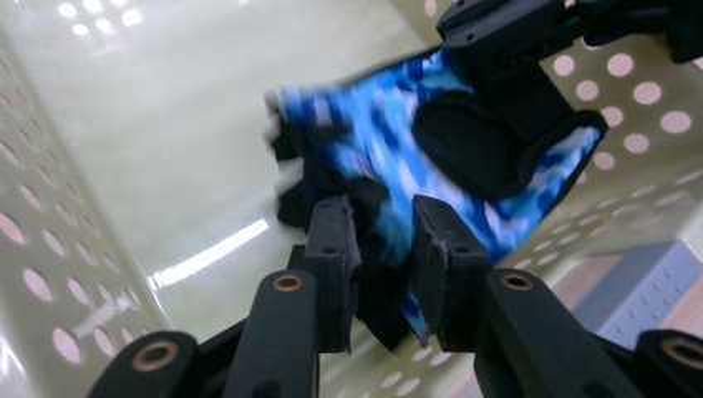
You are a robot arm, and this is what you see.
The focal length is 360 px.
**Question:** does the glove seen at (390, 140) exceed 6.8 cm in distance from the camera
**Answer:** yes

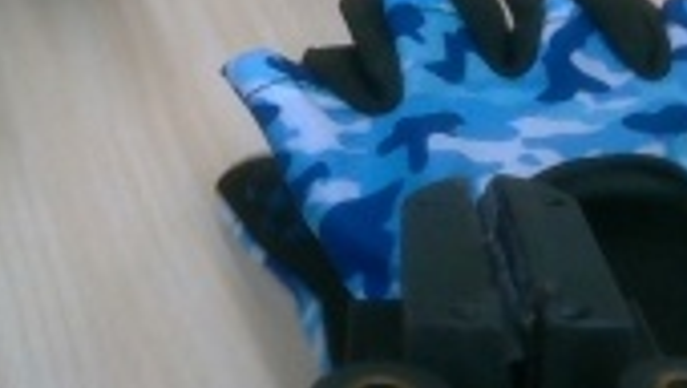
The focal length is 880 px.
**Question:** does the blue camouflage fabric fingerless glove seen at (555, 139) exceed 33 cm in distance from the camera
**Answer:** no

